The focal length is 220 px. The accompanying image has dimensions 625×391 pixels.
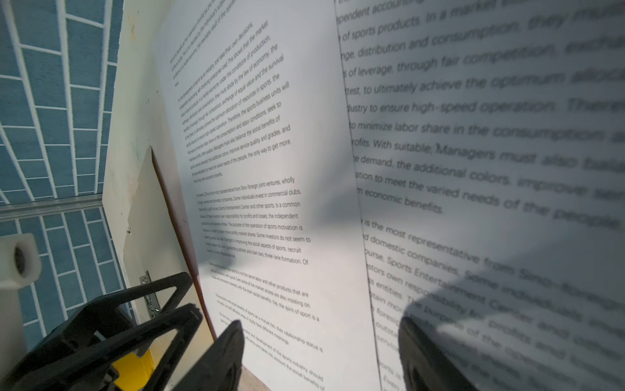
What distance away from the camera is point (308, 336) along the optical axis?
0.138 meters

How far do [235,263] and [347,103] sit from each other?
0.492 ft

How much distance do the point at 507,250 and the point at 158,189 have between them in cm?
33.9

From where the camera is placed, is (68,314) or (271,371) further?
(68,314)

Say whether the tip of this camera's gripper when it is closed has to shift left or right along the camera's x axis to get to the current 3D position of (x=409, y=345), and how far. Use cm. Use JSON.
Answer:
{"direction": "right", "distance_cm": 3.5}

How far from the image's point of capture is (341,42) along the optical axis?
0.092 m

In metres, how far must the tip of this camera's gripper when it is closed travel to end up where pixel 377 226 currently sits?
0.049

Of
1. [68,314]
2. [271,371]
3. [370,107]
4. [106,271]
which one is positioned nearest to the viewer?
[370,107]

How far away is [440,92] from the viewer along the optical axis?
0.073 metres

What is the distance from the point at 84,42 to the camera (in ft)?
1.009

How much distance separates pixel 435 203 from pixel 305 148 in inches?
2.59

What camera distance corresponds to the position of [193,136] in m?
0.196

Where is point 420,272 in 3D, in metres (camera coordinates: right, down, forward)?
(0.041, 0.025, 0.087)

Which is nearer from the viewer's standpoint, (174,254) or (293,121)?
(293,121)

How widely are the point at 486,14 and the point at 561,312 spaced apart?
83 mm

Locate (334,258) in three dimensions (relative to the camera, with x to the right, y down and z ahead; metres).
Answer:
(0.009, 0.026, 0.114)

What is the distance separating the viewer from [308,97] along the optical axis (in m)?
0.108

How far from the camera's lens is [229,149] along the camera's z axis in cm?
16.2

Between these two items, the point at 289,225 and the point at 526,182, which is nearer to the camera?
the point at 526,182

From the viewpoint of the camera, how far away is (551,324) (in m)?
0.065

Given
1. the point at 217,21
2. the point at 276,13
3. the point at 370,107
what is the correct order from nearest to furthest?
the point at 370,107, the point at 276,13, the point at 217,21

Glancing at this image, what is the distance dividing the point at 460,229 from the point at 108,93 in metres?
0.564

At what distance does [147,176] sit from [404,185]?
1.131 ft

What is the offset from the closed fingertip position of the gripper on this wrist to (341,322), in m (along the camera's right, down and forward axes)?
(0.014, 0.009, 0.024)

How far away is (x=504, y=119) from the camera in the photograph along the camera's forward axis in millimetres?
64

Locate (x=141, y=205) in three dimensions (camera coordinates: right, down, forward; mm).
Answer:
(-280, 2, 348)

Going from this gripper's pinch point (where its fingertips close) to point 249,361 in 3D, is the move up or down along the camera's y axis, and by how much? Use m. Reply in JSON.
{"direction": "down", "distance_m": 0.082}
